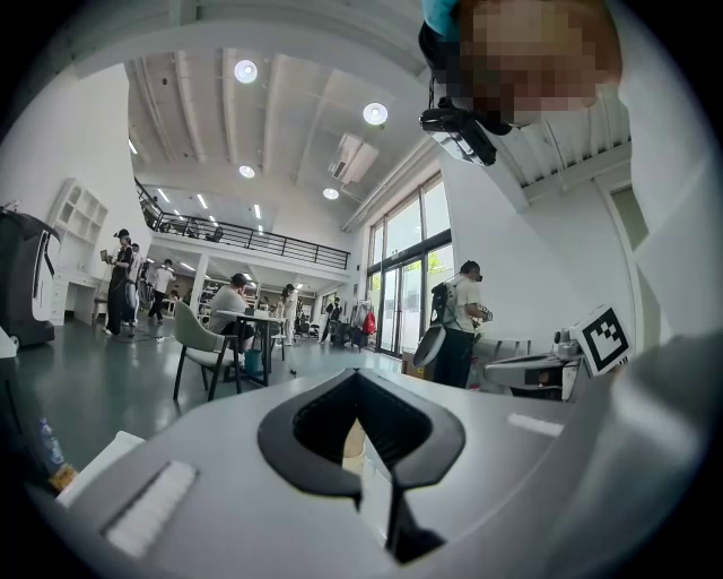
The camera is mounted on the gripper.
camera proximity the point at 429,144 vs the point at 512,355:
The point at 512,355
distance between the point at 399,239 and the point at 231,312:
14.6 feet
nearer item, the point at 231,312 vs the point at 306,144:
The point at 231,312
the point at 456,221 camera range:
8.9 feet
